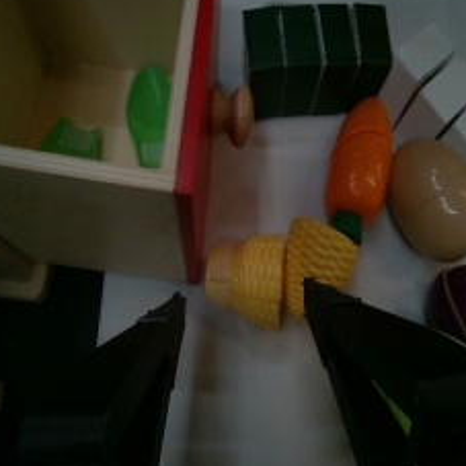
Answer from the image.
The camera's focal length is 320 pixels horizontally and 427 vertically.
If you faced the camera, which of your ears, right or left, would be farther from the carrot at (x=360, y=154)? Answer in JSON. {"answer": "right"}
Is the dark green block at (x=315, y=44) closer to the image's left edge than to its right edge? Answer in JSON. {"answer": "no"}
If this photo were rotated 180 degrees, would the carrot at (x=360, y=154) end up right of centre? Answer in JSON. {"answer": "no"}
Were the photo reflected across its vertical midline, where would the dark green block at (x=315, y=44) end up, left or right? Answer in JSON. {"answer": "left"}
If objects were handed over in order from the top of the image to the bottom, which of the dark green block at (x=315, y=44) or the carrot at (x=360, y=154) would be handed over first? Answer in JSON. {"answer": "the dark green block"}
